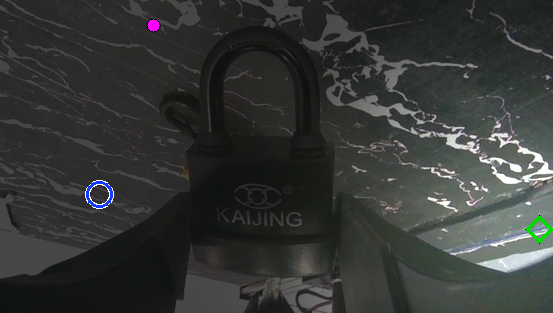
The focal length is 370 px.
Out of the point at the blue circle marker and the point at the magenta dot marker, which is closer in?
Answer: the point at the magenta dot marker
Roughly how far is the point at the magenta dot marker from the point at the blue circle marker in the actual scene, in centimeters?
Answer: about 28.1 cm
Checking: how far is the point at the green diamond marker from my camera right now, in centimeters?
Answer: about 39.5 cm
